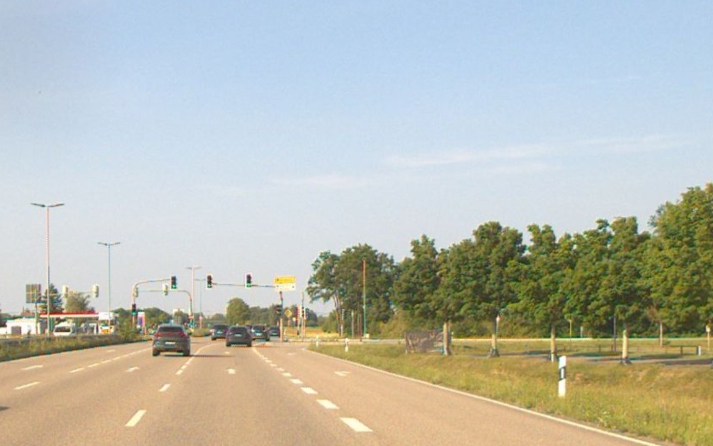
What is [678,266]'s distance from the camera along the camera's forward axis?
64.8m

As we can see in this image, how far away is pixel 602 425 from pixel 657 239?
5343 cm

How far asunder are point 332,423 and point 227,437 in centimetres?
337

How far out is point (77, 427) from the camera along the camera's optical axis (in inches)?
780

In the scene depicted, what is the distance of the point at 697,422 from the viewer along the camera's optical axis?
20.1 m

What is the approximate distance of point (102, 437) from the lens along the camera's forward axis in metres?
18.3

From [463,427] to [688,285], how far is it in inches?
1802

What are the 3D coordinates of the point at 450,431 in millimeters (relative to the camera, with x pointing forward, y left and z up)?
(20237, -1380, -2935)

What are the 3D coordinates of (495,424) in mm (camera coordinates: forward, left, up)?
(22210, -2233, -3086)

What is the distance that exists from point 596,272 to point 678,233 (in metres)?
8.46

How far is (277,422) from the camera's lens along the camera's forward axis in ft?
70.9

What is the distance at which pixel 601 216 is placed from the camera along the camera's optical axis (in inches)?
2998

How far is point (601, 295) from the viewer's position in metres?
73.6

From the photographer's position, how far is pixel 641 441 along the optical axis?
19.4m

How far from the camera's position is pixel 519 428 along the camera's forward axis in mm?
21255

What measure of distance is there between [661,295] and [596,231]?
9.89 m

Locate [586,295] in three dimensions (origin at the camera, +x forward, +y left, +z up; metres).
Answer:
(74.87, -12.29, -3.78)
